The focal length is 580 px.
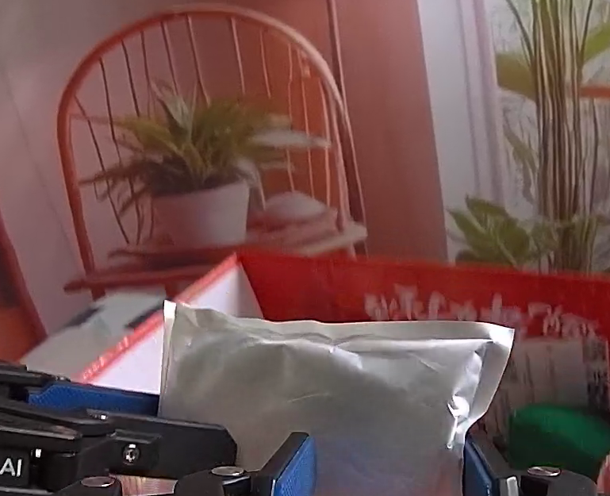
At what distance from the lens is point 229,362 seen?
17.3 centimetres

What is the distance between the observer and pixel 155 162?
2.662 ft

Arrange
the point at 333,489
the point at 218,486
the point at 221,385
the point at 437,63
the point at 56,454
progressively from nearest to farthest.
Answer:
the point at 218,486
the point at 56,454
the point at 333,489
the point at 221,385
the point at 437,63

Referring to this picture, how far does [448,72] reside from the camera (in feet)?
2.453

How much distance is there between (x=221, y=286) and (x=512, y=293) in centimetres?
17.8

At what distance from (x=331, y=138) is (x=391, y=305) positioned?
49.2cm

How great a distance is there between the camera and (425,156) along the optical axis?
79.6cm

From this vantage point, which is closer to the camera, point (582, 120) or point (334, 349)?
point (334, 349)

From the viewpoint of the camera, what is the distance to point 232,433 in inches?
6.54

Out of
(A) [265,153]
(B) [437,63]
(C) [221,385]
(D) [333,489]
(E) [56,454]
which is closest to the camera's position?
(E) [56,454]

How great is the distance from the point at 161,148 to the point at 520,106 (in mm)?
494

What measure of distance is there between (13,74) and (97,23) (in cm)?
14.7

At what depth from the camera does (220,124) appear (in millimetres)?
790

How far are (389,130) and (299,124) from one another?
120 mm

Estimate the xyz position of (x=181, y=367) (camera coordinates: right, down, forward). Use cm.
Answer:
(-4.0, 3.7, 18.4)

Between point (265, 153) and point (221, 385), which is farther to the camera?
point (265, 153)

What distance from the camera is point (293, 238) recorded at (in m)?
0.854

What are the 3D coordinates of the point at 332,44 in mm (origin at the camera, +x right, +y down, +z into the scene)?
(31, -266, 742)

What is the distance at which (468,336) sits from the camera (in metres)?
0.155

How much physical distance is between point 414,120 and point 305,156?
0.156 metres

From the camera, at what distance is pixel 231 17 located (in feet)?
2.402

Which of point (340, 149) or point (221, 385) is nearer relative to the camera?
point (221, 385)

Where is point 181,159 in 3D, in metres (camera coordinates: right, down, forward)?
(-0.173, -0.123, 0.810)
